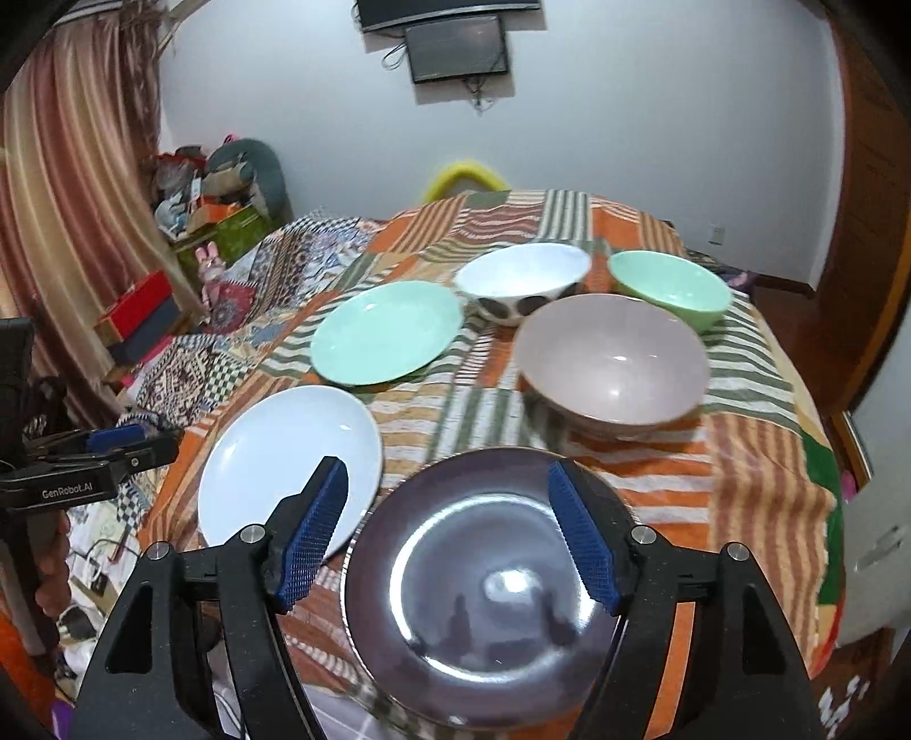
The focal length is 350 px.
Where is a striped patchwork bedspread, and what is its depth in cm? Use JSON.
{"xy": [447, 407], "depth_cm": 28.6}
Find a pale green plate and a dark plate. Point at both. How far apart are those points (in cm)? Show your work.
Pale green plate: pixel (390, 330), depth: about 40.7 cm
Dark plate: pixel (470, 612), depth: about 17.8 cm
Offset across the image: about 21.3 cm
Depth offset = 40.7 - 17.8 = 22.9 cm
Total distance = sqrt(offset across the image^2 + depth offset^2) = sqrt(21.3^2 + 22.9^2) = 31.3 cm
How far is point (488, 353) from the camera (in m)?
0.326
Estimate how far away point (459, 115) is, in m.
1.168
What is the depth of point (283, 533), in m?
0.078
